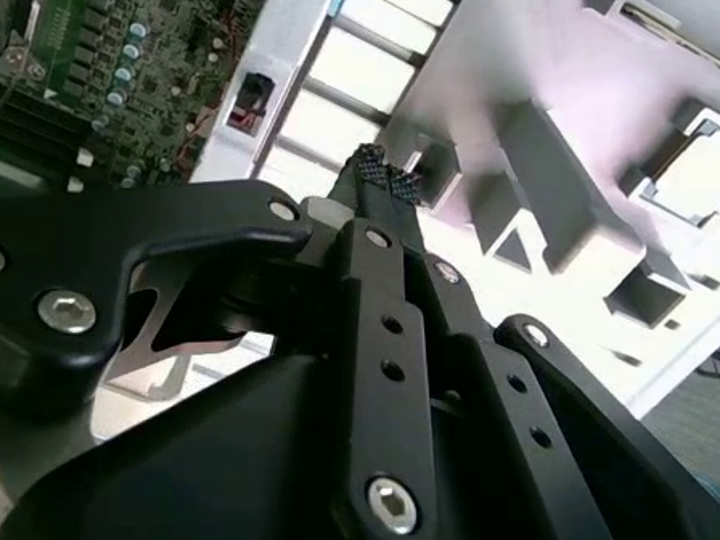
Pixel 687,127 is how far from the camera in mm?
approx. 359 millimetres
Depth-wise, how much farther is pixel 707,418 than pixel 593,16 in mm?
approx. 1377 millimetres
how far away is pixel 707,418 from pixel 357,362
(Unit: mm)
approx. 1901 millimetres
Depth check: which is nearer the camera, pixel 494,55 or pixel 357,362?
pixel 357,362
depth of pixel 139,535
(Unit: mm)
approx. 56 millimetres
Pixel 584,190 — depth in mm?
approx. 276 millimetres
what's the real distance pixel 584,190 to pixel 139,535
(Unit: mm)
approx. 254 millimetres
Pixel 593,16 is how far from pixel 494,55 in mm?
approx. 54 millimetres
